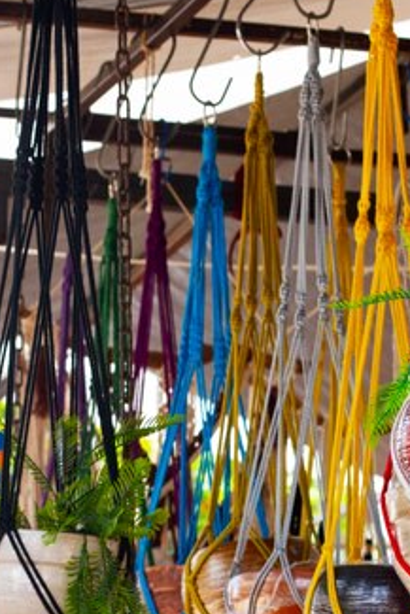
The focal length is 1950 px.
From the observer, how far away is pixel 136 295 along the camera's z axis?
227 inches

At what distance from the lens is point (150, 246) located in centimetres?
307

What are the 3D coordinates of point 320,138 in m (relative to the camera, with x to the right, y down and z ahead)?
(0.15, -0.21, 2.48)

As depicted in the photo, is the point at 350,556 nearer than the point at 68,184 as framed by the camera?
No

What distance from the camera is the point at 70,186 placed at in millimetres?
2039

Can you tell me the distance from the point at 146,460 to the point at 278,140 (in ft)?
6.48

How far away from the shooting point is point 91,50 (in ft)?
12.8

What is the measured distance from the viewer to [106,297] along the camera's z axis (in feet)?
10.9

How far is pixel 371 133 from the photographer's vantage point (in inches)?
89.2

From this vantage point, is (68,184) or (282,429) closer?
(68,184)

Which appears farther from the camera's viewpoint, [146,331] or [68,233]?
[146,331]

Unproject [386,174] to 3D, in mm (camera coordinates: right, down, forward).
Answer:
(208, -152, 2236)

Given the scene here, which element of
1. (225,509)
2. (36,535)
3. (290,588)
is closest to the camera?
(36,535)

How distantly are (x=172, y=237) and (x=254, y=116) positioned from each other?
2.09 metres

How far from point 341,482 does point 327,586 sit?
6.0 inches

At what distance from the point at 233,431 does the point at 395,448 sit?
1.07m

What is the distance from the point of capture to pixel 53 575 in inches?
76.4

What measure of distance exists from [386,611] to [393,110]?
0.57 m

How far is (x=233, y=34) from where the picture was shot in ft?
12.0

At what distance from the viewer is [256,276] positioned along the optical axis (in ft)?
8.88

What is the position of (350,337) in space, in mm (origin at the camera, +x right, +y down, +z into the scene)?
(168, 35, 2247)

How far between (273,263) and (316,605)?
0.64 metres

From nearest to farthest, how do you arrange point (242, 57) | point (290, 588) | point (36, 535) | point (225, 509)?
point (36, 535), point (290, 588), point (225, 509), point (242, 57)
